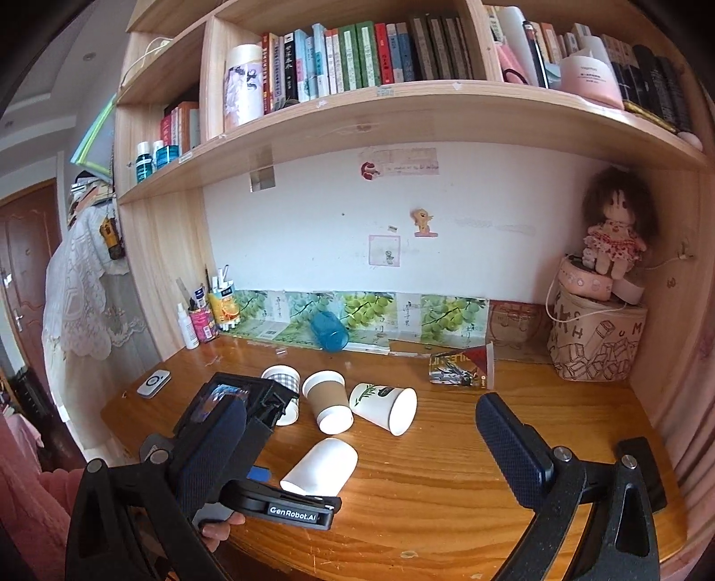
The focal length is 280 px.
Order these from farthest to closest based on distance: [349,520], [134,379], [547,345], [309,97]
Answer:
[134,379] → [547,345] → [309,97] → [349,520]

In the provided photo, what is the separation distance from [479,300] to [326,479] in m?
0.477

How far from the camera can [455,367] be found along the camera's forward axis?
0.438 m

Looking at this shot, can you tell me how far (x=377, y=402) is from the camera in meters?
0.378

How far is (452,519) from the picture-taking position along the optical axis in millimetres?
246

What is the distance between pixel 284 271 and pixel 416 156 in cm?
43.9

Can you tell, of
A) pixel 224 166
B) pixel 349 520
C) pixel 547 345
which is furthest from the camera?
pixel 547 345

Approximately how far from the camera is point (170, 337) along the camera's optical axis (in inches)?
25.23

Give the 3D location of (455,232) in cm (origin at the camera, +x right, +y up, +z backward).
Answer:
(19.2, 17.4, -53.1)

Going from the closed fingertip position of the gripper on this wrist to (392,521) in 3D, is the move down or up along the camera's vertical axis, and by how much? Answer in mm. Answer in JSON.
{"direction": "down", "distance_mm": 204}

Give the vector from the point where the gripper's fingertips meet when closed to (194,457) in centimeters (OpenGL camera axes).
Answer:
(-5.3, -0.7, 6.4)

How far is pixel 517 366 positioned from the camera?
49.8 cm

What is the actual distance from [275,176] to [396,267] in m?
0.379

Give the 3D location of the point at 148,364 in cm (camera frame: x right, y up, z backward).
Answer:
(-64.0, -14.3, -63.2)

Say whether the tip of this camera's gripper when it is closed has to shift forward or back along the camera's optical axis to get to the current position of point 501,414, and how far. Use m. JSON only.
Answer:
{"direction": "back", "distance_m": 0.039}

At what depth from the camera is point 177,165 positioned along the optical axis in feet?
1.085

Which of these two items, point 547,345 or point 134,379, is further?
point 134,379

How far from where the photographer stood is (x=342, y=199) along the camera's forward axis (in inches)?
22.85

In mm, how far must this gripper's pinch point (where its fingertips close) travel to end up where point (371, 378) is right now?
402

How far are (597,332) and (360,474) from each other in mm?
472

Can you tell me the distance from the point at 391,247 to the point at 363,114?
33.9 centimetres

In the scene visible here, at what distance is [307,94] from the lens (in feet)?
1.144

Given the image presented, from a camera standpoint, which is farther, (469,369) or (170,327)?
(170,327)

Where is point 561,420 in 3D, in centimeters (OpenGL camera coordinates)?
(32.9, -17.2, -34.5)

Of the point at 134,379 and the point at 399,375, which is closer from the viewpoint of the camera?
the point at 399,375

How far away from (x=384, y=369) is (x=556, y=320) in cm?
37.9

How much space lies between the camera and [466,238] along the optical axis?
52.9cm
